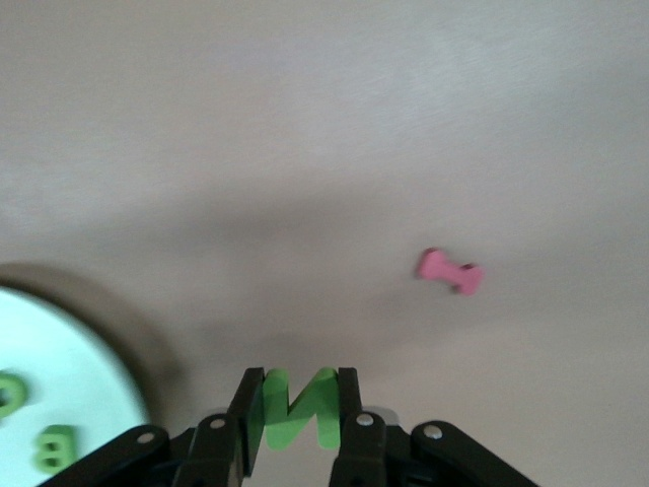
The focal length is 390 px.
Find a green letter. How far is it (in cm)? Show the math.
Location: (55, 456)
Endpoints: (38, 449), (75, 449)
Apparent size = 75 - 38 = 37 px
True size: about 2.3 cm
Depth = focal length * true size / apparent size = 390 * 2.3 / 37 = 24.2 cm
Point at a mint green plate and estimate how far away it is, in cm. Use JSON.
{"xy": [79, 385], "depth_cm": 23.3}
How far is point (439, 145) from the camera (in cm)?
20.3
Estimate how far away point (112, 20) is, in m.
0.195
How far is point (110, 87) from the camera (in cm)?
20.2
